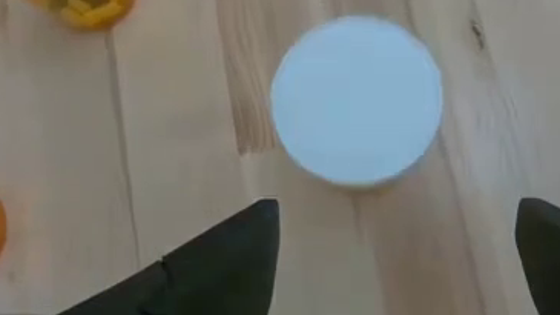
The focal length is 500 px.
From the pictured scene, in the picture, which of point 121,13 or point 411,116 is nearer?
point 411,116

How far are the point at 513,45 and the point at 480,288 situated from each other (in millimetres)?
95

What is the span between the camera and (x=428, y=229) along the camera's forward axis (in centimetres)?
18.3

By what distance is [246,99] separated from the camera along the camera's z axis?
202 millimetres

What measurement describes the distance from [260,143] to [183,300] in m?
0.14

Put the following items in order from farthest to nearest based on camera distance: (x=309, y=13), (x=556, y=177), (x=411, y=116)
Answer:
(x=309, y=13)
(x=556, y=177)
(x=411, y=116)

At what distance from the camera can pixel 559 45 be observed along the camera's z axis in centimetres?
18.3

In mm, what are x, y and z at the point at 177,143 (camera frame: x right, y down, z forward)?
(-40, -6, 205)

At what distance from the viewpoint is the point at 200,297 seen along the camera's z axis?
0.07 m

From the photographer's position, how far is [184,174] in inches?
7.97

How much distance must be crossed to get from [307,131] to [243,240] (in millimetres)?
50

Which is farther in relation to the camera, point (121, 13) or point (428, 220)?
point (121, 13)

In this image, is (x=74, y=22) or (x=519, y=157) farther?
(x=74, y=22)

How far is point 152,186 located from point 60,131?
4.5cm

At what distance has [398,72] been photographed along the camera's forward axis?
12.6 cm

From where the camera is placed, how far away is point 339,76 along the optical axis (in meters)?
0.13

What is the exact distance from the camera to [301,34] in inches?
7.95

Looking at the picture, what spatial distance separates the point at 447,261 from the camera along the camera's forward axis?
7.11 inches

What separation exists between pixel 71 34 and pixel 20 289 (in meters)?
0.10

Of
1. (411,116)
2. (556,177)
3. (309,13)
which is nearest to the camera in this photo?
(411,116)

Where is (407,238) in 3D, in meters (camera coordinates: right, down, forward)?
(0.048, 0.031, 0.184)

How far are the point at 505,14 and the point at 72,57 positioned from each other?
0.585ft

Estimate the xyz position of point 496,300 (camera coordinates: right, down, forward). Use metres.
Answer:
(0.079, 0.052, 0.176)
